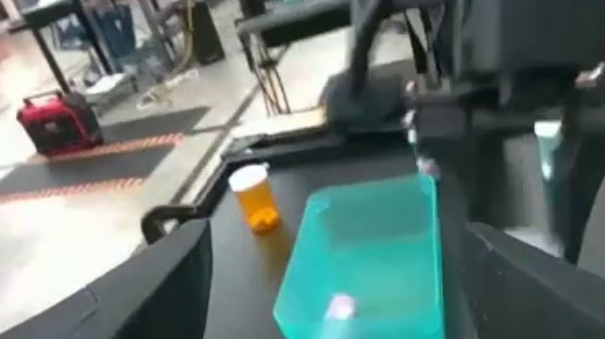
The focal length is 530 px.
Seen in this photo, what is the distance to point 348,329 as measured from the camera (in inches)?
15.35

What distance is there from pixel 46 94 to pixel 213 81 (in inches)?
50.14

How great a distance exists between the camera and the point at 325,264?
526 mm

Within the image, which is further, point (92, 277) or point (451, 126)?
point (92, 277)

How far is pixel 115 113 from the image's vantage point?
4333 millimetres

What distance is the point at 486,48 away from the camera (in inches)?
8.23

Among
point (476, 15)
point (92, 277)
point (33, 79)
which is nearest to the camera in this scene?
point (476, 15)

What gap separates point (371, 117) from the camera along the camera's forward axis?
0.831 ft

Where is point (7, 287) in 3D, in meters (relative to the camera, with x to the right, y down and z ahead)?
(-1.377, 0.550, 2.447)

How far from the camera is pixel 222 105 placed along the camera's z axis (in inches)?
147.90

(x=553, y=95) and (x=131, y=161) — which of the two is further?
(x=131, y=161)

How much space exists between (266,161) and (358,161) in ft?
0.488

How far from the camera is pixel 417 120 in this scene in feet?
0.834

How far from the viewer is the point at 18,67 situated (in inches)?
203.68

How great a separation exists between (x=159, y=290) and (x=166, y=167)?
3.126m

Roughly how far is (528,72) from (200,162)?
2.897 meters

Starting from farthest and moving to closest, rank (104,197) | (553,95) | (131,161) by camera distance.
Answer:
(131,161) → (104,197) → (553,95)

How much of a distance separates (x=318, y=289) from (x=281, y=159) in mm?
314

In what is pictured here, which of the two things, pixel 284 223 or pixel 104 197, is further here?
pixel 104 197

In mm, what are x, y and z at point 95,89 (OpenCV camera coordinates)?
(-1735, -675, 4381)

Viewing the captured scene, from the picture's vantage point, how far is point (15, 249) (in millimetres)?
2754

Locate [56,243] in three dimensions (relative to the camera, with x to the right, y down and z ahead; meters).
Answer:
(-1.261, 0.377, 2.694)
